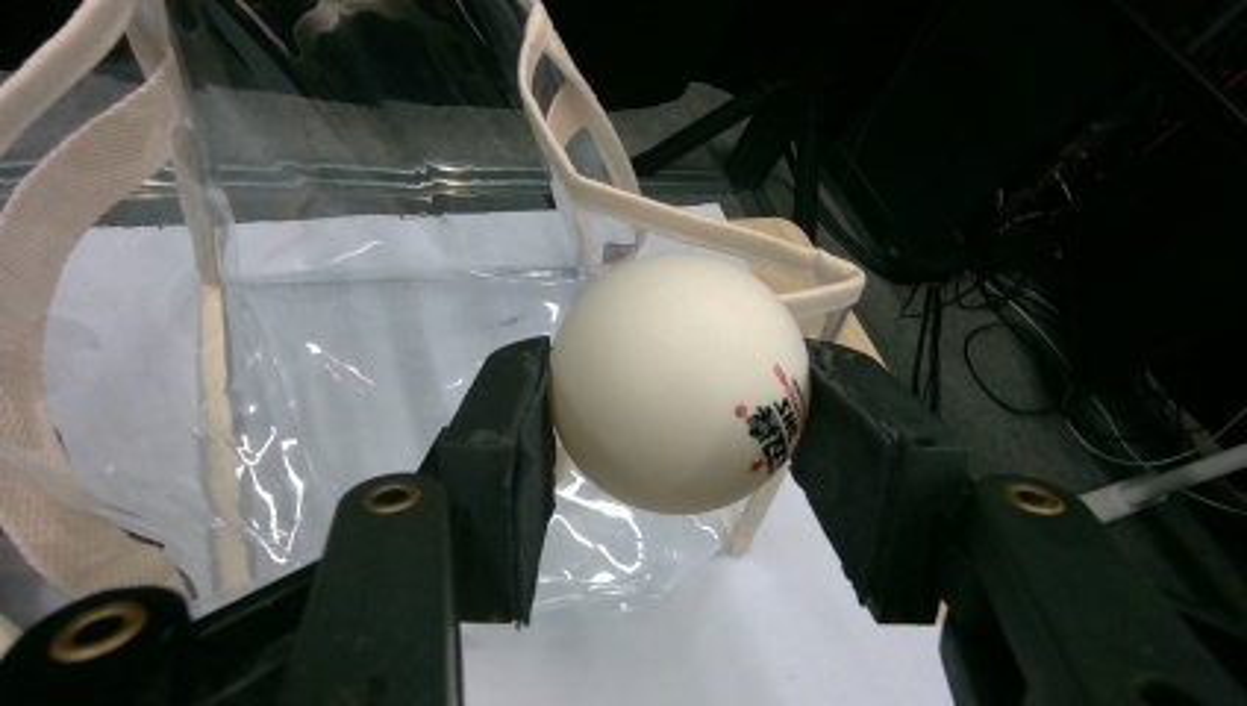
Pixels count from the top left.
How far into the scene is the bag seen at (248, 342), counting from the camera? 12.9 inches.
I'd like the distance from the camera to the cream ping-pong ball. 3.1 inches.
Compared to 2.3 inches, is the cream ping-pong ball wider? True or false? False.
